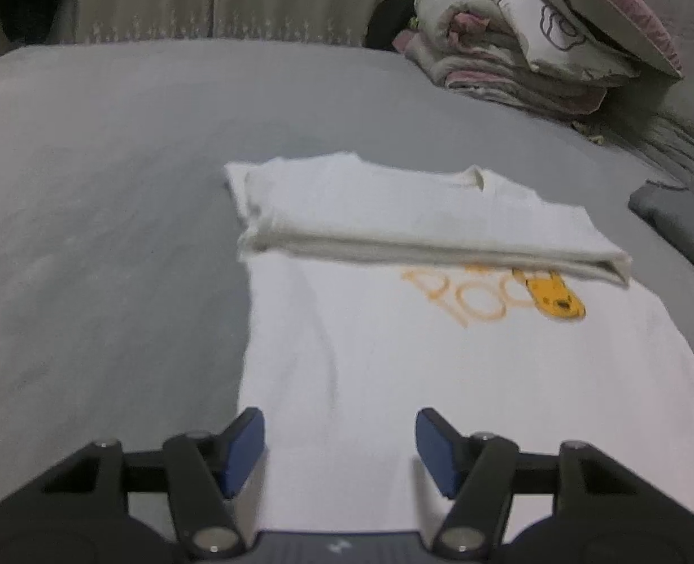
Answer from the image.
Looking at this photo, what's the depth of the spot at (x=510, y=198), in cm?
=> Roughly 40.7 cm
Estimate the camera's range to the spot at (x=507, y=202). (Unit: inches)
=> Roughly 15.7 in
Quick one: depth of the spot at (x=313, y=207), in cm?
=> Roughly 29.2 cm
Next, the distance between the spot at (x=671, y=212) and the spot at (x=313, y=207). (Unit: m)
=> Roughly 0.509 m
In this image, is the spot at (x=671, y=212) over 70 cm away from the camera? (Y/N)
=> N
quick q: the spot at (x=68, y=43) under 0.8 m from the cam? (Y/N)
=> N
